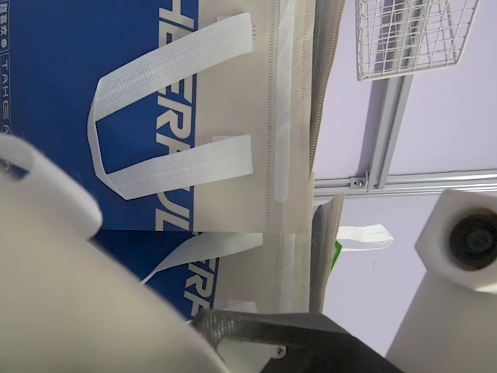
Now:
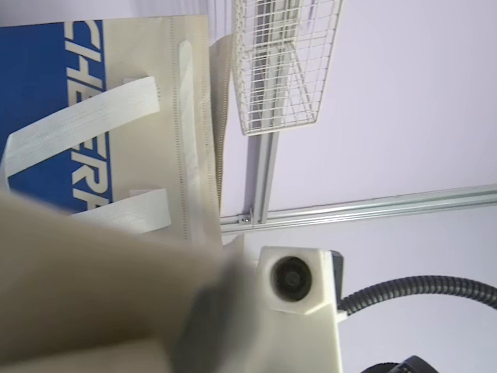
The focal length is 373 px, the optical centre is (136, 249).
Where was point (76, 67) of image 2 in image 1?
[169, 7]
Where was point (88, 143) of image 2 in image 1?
[174, 87]
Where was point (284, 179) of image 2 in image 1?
[413, 136]
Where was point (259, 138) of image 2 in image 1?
[385, 84]
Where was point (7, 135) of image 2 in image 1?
[98, 80]
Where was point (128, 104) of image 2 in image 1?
[219, 44]
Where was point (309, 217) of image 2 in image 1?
[442, 184]
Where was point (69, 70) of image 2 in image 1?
[162, 11]
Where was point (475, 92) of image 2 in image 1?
out of view
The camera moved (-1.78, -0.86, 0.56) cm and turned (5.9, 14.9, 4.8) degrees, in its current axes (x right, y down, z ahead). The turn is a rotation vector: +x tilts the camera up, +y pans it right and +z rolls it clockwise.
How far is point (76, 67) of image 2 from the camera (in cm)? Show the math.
In image 1: (169, 7)
Lens distortion: small, but non-square pixels can throw off triangulation
Depth by eye ≈ 29.1 cm
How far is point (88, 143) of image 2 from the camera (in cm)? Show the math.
In image 1: (174, 87)
Lens distortion: small, but non-square pixels can throw off triangulation
Depth by eye ≈ 29.2 cm
